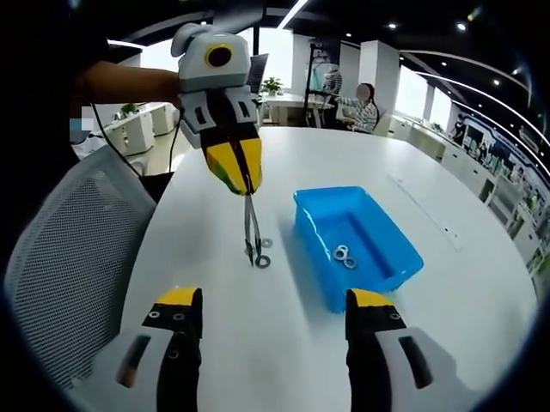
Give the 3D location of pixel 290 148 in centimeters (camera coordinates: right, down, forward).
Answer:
(4.3, -19.2, 54.1)

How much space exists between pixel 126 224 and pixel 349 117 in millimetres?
2454

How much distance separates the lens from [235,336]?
14.7 cm

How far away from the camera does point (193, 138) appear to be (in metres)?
0.141

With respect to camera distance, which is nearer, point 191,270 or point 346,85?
point 191,270

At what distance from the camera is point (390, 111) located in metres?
3.183

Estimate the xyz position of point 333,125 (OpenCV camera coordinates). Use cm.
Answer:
(76.4, -111.7, 214.2)

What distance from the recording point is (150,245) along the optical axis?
22.4 cm

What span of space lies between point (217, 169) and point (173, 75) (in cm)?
19.7

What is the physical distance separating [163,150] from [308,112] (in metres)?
2.370

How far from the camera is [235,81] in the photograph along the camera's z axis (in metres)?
0.160

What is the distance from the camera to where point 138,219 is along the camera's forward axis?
0.847ft

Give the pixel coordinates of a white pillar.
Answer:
(371, 64)

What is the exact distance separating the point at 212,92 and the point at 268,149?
368 mm

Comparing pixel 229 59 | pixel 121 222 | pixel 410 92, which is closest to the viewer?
pixel 229 59

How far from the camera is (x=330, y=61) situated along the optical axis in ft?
4.284

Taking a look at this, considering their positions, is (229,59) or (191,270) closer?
(229,59)

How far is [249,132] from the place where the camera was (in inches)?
6.16
